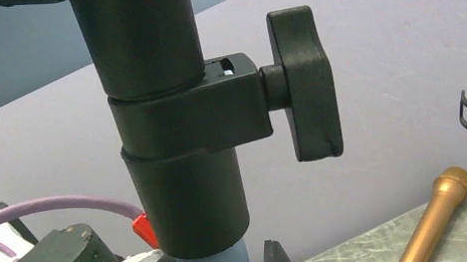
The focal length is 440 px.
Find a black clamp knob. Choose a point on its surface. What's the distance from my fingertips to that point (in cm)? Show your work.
Where the fingertips would meet: at (228, 248), depth ≈ 14.9 cm
Black clamp knob: at (298, 75), depth ≈ 9.5 cm
Forward = object depth - fingertip depth = 9.5 - 14.9 = -5.4 cm
Right of the fingertips ≈ 1.7 cm
Down from the fingertips ≈ -4.4 cm
Straight-line distance = √(forward² + right² + down²) = √((-5.4)² + 1.7² + (-4.4)²) = 7.2 cm
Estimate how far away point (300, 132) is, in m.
0.097
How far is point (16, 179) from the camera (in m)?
0.663
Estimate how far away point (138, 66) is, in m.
0.084
